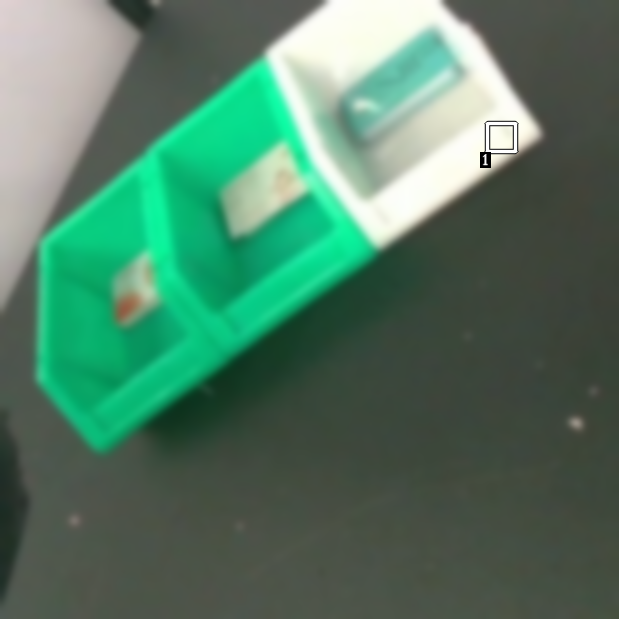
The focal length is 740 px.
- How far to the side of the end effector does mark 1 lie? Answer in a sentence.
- The lateral shift required before the jaws line up with mark 1 is 3.2in to the right.
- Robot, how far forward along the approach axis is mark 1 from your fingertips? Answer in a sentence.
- Depth-wise, along the approach, mark 1 lies in front of the fingers by 12.9in.
